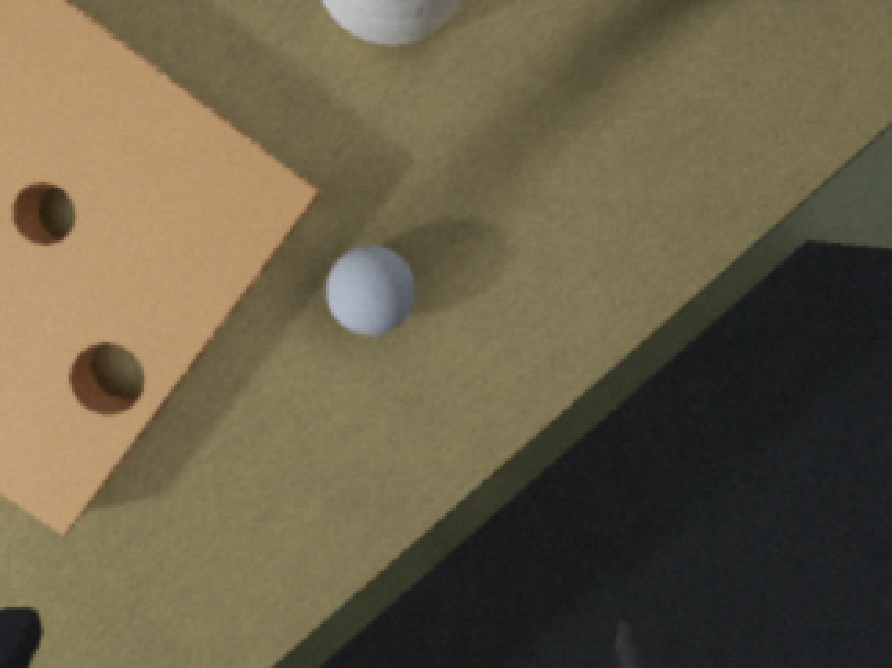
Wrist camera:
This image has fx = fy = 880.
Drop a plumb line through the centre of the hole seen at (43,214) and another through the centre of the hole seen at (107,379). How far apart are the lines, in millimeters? 81 millimetres.
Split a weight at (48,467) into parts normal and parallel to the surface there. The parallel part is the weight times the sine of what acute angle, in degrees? 0°.
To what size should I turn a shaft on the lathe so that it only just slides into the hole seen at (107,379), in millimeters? 35 millimetres.
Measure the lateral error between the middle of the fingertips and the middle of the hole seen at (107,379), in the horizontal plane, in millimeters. 120 millimetres.
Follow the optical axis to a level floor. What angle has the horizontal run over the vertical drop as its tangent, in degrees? 10°.
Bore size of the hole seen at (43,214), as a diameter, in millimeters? 28 millimetres.
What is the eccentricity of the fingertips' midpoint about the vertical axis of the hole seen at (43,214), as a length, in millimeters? 149 millimetres.
